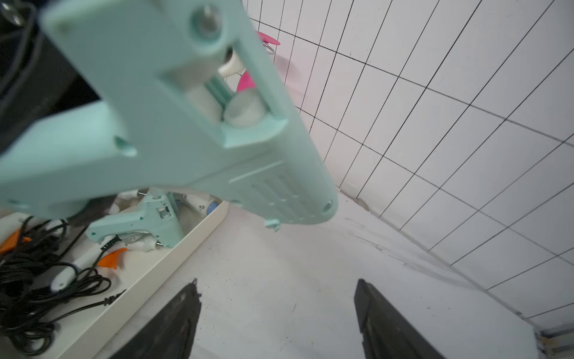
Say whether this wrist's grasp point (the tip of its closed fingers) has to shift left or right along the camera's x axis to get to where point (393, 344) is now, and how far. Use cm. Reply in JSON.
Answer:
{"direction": "right", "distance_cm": 3.7}

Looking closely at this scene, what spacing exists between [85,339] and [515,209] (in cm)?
69.3

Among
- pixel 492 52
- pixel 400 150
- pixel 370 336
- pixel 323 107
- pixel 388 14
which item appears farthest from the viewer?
pixel 323 107

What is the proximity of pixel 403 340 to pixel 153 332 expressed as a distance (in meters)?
0.08

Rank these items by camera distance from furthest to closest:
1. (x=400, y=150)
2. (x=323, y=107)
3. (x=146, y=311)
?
(x=323, y=107) > (x=400, y=150) > (x=146, y=311)

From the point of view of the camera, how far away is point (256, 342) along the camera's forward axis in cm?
29.9

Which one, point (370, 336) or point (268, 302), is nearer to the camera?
point (370, 336)

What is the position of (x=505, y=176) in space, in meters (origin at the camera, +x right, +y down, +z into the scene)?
(0.417, -0.006, 0.370)

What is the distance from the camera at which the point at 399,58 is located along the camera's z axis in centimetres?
41.6

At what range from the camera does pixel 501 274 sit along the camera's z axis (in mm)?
417

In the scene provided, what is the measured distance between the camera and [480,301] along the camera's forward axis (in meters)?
0.43

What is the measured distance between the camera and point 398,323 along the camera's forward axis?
6.7cm

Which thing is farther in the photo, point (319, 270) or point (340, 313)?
point (319, 270)

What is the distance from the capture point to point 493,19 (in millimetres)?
320

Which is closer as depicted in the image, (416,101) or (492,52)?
(492,52)

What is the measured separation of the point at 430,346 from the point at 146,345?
0.09 meters

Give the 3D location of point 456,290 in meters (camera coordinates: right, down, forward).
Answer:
(0.388, 0.227, 0.440)

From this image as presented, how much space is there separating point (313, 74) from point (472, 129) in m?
0.37

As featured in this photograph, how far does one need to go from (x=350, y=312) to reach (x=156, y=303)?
12.76 inches

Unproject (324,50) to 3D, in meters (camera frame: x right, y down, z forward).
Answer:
(0.114, -0.303, 0.506)

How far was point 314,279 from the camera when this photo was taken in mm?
388

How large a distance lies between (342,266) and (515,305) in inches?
14.53

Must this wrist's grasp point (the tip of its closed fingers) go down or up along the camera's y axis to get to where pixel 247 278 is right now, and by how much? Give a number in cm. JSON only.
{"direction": "down", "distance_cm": 11.6}

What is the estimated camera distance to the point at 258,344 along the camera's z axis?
298 mm

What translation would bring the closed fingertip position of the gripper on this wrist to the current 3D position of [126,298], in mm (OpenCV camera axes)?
(-204, 97, 173)

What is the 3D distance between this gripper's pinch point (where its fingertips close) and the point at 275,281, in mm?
301

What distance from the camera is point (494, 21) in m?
0.32
